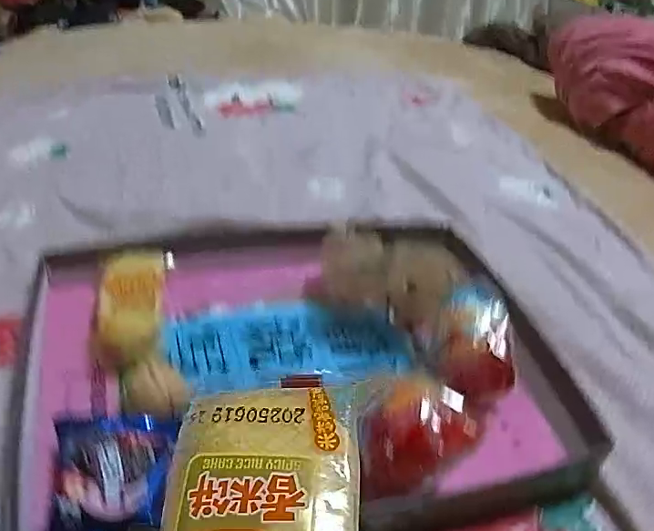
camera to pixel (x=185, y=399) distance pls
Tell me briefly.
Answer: It's roughly 27.4 cm from the lens.
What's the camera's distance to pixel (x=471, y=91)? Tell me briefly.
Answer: Looks like 101.5 cm.
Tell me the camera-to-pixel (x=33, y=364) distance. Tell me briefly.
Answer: Roughly 28.1 cm from the viewpoint.
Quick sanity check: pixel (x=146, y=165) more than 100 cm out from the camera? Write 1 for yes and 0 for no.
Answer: 0
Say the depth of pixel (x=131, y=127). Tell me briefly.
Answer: Looks like 61.7 cm.
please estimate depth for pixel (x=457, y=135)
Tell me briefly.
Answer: Roughly 71.0 cm.
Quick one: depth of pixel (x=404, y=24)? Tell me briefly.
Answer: Depth: 263.8 cm.
